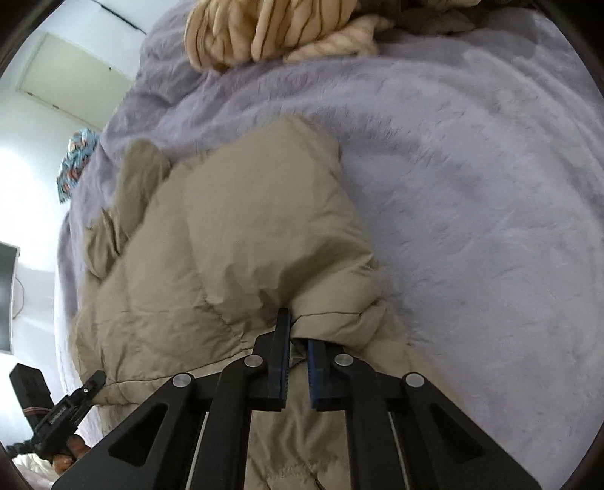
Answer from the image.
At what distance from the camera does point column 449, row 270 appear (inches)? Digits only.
4.5
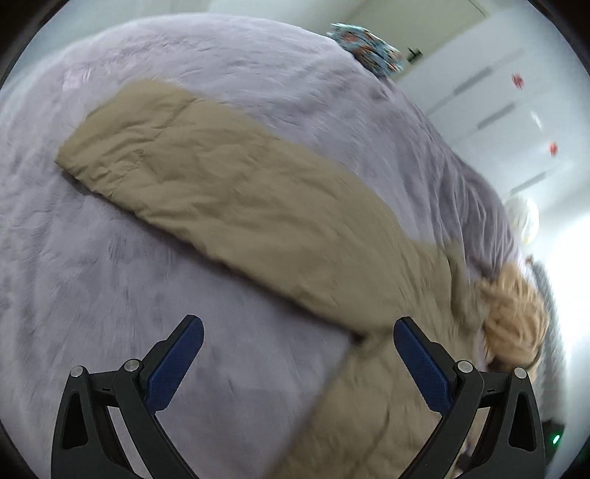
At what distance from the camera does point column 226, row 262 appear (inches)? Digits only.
6.6
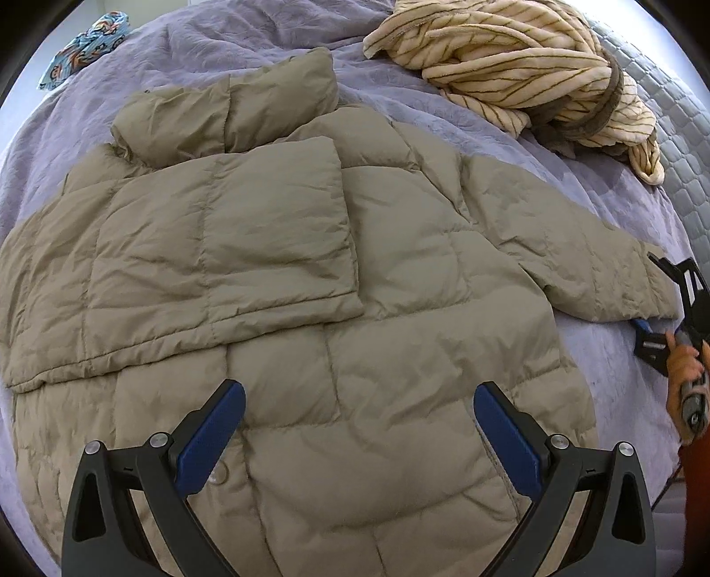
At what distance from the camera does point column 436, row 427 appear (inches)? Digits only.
5.7
